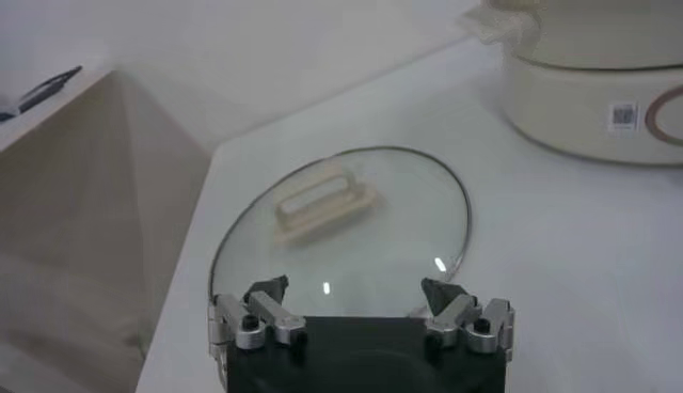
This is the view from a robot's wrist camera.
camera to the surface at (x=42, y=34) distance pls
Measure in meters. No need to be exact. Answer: Around 0.54 m.
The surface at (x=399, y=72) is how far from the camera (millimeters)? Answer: Around 625 mm.
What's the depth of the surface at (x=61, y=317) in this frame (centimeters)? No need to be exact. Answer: Around 88 cm.
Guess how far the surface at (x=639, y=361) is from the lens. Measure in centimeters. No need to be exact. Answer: Around 20 cm.
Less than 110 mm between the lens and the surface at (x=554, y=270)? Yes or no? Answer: No.
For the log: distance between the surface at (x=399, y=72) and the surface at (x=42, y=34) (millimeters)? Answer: Around 577 mm.
